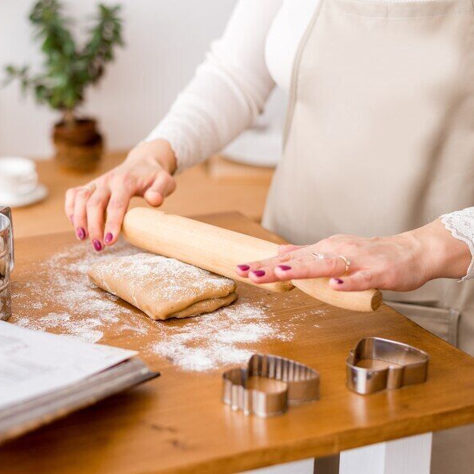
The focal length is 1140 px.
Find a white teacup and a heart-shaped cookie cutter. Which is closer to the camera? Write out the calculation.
White teacup: pixel (9, 175), depth ≈ 184.8 cm
Heart-shaped cookie cutter: pixel (272, 400), depth ≈ 106.2 cm
Depths: 106.2 < 184.8
Closer to the camera: heart-shaped cookie cutter
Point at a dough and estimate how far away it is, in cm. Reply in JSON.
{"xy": [163, 285], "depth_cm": 123.3}
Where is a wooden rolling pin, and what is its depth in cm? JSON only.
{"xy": [226, 255], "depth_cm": 124.3}
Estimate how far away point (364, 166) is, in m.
1.426
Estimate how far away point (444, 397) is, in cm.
108.7
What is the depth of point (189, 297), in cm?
121.1
